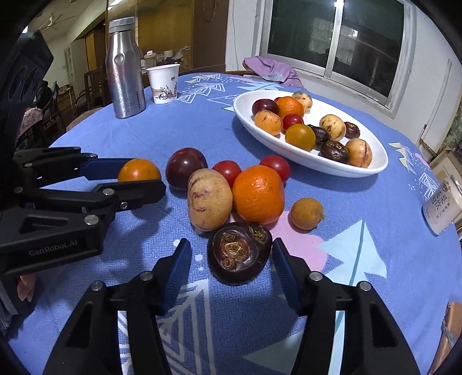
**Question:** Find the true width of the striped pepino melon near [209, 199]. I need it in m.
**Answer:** 0.031 meters

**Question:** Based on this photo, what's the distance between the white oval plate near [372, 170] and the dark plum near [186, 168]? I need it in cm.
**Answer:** 19.3 centimeters

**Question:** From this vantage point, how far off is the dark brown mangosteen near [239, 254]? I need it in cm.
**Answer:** 11.0 centimeters

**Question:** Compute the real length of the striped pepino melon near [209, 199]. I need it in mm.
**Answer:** 44 millimeters

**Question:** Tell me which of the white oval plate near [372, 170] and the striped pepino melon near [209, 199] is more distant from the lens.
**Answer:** the white oval plate

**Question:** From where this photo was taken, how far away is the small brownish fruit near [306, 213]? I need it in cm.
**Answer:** 13.2 centimeters

